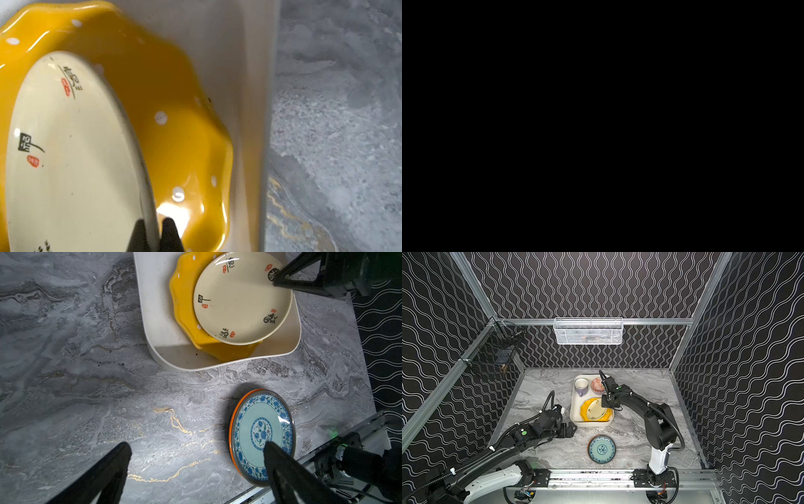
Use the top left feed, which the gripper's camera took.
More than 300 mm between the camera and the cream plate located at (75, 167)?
nope

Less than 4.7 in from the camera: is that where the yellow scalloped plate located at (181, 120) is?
nope

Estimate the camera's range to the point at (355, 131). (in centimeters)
16.7

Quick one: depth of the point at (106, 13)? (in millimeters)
132

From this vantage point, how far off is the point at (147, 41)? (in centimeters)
13.7

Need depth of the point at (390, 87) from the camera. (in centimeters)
16.0

